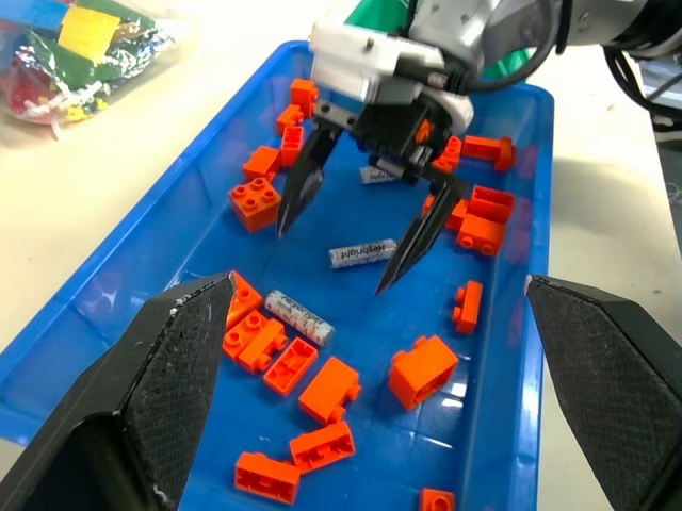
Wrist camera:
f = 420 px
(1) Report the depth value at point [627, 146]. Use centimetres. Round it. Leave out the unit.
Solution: 41
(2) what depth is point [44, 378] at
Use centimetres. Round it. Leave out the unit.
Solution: 20
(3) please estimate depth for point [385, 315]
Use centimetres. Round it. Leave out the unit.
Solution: 27
